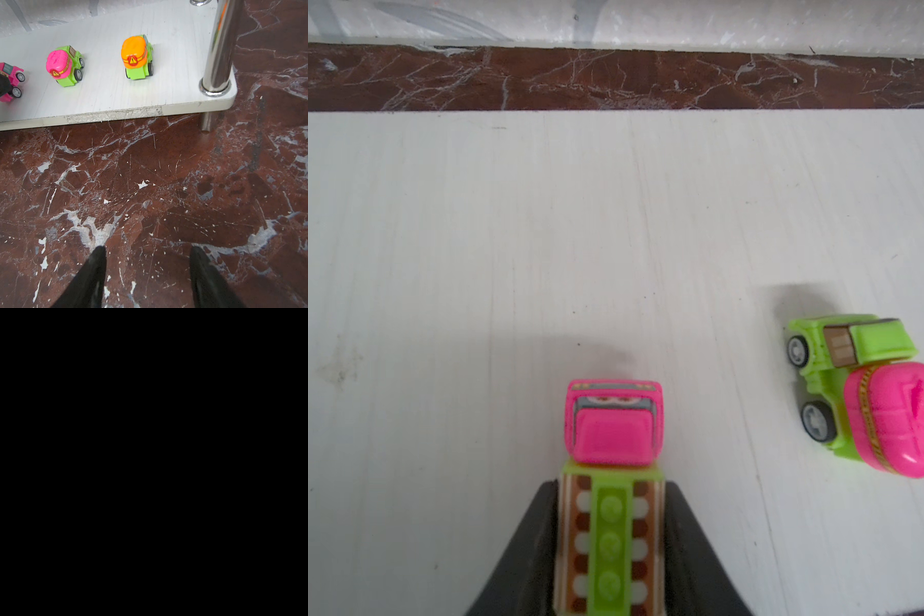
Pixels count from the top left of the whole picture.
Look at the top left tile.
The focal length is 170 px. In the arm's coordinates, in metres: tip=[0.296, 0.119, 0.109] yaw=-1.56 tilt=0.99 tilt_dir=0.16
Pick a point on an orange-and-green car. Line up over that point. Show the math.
Orange-and-green car: pixel (136, 57)
Where the gripper would land: (165, 256)
Offset right in the image: about -0.007 m
Offset up in the image: about 0.163 m
Image right, in the arm's axes = (cos(yaw), sin(yaw)) = (cos(-1.56), sin(-1.56)) = (0.011, -1.000)
Image up, in the arm's axes = (-sin(yaw), cos(yaw)) = (1.000, 0.011)
Move = offset right * image right + offset up * image up = -0.007 * (0.011, -1.000) + 0.163 * (1.000, 0.011) = (0.163, 0.009) m
New position = tip + move = (0.296, 0.119) + (0.163, 0.009) = (0.459, 0.128) m
Length of the move = sqrt(0.163^2 + 0.009^2) = 0.163 m
Already lined up (within 0.02 m)? 0.163 >= 0.02, so no
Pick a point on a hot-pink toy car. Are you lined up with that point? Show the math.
Hot-pink toy car: pixel (10, 77)
Where the gripper would land: (165, 256)
Offset right in the image: about -0.178 m
Offset up in the image: about 0.191 m
Image right, in the arm's axes = (cos(yaw), sin(yaw)) = (cos(-1.56), sin(-1.56)) = (0.011, -1.000)
Image up, in the arm's axes = (-sin(yaw), cos(yaw)) = (1.000, 0.011)
Move = offset right * image right + offset up * image up = -0.178 * (0.011, -1.000) + 0.191 * (1.000, 0.011) = (0.189, 0.180) m
New position = tip + move = (0.296, 0.119) + (0.189, 0.180) = (0.485, 0.299) m
Length of the move = sqrt(0.189^2 + 0.180^2) = 0.261 m
Lined up (within 0.02 m)? 0.261 >= 0.02, so no
